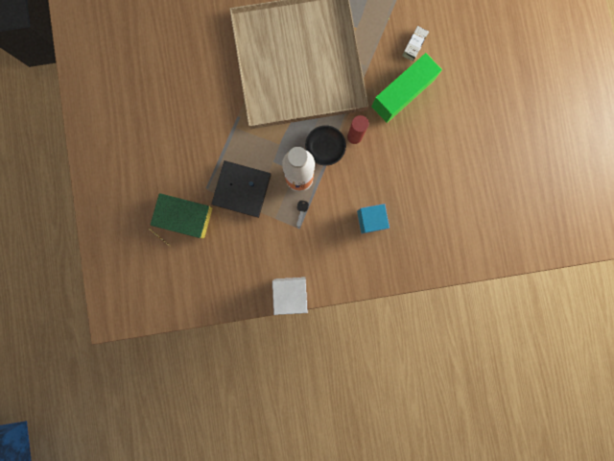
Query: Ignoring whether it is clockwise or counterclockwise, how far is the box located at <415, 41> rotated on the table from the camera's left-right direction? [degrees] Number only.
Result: 62
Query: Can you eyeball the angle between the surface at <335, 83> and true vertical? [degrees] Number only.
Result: 90
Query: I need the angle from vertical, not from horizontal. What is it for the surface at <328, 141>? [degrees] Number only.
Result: 88
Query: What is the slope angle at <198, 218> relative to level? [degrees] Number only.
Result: 0
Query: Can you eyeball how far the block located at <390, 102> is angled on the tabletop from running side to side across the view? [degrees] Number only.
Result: 42
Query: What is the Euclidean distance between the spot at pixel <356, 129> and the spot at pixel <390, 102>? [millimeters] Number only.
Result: 96
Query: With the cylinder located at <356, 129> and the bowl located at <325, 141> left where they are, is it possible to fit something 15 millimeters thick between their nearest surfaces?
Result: no
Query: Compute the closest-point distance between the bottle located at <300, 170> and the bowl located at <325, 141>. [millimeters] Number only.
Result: 13
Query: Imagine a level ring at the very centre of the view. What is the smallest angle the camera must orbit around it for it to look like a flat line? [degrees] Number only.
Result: 87
